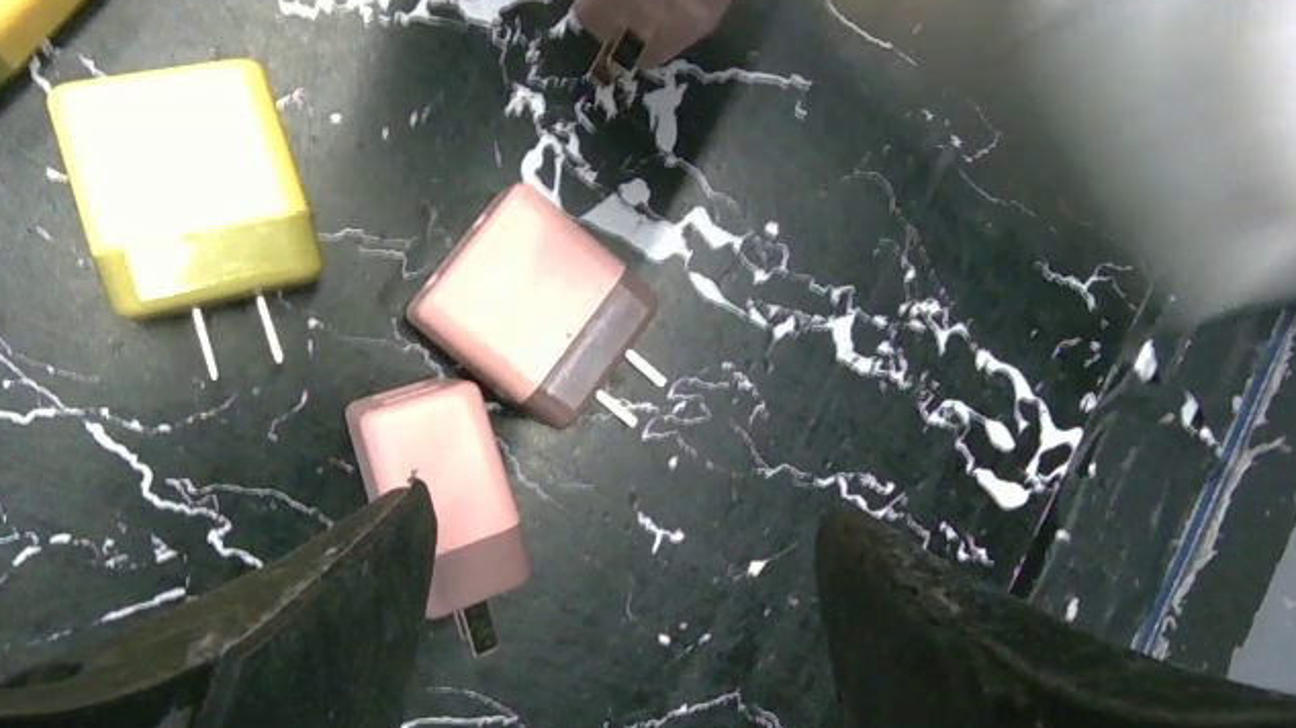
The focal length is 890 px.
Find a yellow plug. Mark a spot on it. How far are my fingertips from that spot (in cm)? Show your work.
Where the fingertips would meet: pixel (618, 510), depth ≈ 14.9 cm
Yellow plug: pixel (193, 207), depth ≈ 17.1 cm
Ahead = object depth − fingertip depth = 17.1 − 14.9 = 2.2 cm
Right of the fingertips ≈ -8.3 cm
Down from the fingertips ≈ -5.6 cm
Straight-line distance = √(ahead² + right² + down²) = √(2.2² + (-8.3)² + (-5.6)²) = 10.3 cm
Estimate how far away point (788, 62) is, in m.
0.251
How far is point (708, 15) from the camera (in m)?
0.197
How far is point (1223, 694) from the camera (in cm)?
6.8
